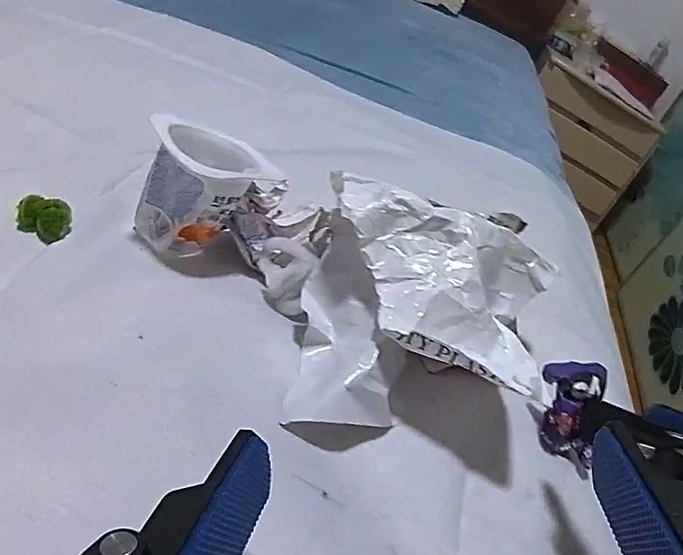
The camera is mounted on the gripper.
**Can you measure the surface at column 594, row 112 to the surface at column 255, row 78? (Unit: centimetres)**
144.7

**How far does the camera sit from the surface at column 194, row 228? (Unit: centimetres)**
26.3

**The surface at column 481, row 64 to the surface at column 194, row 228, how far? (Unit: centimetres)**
94.6

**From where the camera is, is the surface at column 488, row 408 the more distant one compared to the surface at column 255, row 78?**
no

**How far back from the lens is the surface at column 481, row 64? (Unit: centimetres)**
103.2

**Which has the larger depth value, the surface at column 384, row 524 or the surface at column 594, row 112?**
surface at column 594, row 112

